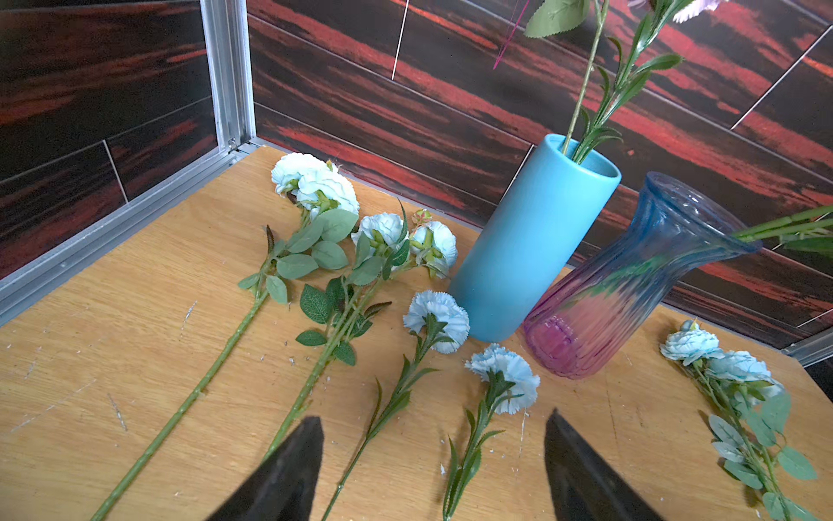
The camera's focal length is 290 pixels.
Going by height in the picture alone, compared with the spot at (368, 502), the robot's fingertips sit higher.
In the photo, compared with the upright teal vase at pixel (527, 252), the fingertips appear lower.
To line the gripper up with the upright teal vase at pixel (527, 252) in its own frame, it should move 94 millimeters right and 25 millimeters down.
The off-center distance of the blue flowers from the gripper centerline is 14 millimeters right.
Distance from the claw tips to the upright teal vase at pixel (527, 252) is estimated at 208 millimeters.
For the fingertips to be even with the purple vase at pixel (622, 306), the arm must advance 179 millimeters.
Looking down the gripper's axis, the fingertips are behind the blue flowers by 186 millimeters.
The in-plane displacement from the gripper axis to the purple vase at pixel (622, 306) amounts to 194 millimeters right and 78 millimeters down.
